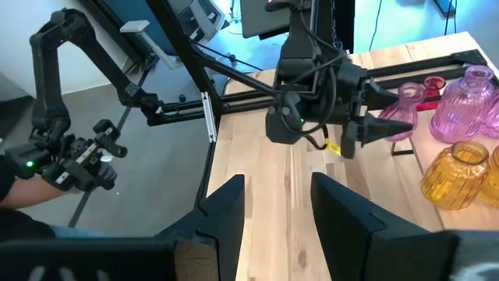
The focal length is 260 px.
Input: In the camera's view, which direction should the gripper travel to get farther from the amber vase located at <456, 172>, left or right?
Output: Left
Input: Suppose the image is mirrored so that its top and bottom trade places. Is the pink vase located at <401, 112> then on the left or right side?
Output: Right
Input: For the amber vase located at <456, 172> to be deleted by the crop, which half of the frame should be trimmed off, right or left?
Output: Right
